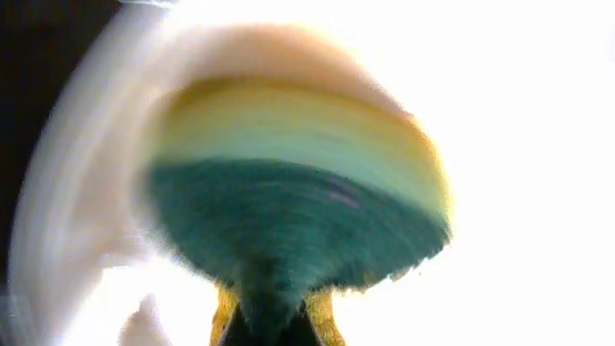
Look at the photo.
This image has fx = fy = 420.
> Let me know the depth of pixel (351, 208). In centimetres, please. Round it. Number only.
10
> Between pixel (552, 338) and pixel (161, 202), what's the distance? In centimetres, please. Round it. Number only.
12
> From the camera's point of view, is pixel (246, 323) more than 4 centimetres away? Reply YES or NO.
YES
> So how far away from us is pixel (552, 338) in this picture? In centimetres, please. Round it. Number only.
13
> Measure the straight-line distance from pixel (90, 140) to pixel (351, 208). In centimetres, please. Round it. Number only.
6
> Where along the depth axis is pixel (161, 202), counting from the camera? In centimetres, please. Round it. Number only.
10
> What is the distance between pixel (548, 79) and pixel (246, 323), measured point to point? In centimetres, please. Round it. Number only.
9
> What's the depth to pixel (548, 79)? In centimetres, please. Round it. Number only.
10
